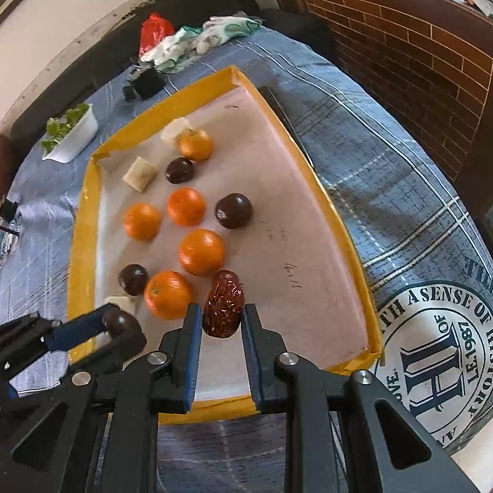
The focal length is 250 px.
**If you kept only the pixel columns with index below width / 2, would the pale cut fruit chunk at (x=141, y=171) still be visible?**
Yes

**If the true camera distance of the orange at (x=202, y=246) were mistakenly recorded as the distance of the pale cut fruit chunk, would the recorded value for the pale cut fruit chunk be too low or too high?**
Too low

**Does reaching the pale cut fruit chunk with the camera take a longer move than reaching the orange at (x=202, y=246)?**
Yes

